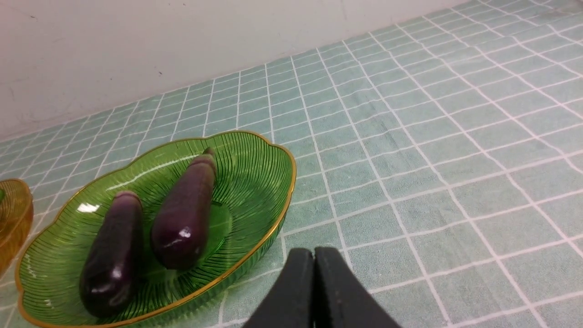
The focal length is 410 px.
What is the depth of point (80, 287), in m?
0.32
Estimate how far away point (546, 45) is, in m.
0.51
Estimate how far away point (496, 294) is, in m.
0.26
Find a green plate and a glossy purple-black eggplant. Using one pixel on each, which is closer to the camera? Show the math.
Green plate: pixel (256, 163), depth ≈ 43.7 cm
Glossy purple-black eggplant: pixel (108, 284), depth ≈ 31.4 cm
Depths: 31.4 < 43.7
Closer: glossy purple-black eggplant
